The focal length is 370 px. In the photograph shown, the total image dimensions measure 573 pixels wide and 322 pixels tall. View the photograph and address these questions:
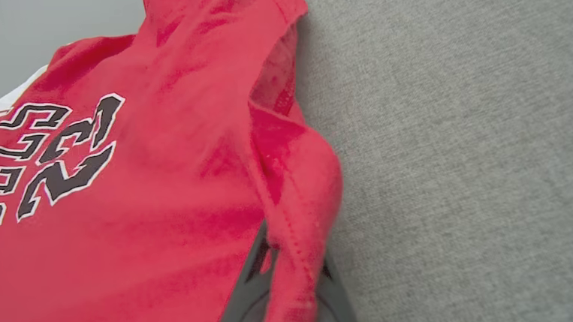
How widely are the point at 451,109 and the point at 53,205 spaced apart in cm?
20.3

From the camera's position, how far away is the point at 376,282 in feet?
0.370

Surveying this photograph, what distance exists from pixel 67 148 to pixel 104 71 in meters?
0.079

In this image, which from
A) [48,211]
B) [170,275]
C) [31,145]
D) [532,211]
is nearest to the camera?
[532,211]

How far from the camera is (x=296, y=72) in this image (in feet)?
0.645

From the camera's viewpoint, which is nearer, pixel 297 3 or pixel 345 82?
pixel 345 82

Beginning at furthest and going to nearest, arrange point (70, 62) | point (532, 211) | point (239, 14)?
1. point (70, 62)
2. point (239, 14)
3. point (532, 211)

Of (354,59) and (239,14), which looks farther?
(239,14)

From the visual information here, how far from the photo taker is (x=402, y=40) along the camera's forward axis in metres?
0.176

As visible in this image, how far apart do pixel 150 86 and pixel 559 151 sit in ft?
0.612

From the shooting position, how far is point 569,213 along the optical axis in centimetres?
10.2

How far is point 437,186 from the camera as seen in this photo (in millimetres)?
123

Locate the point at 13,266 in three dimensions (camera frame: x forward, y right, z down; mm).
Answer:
(181, -140, 54)

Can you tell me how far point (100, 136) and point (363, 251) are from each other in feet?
0.594

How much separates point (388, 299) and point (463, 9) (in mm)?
137

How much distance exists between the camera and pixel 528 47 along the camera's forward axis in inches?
5.65

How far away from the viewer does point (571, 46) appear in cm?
13.6

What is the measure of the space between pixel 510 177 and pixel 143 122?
6.38 inches

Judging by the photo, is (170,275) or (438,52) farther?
(438,52)

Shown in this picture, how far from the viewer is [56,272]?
6.37 inches

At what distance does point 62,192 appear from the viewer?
20.3 cm

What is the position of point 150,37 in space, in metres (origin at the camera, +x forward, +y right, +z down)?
(0.293, -0.105, -0.096)

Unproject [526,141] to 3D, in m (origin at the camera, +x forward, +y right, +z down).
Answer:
(0.120, 0.078, -0.006)
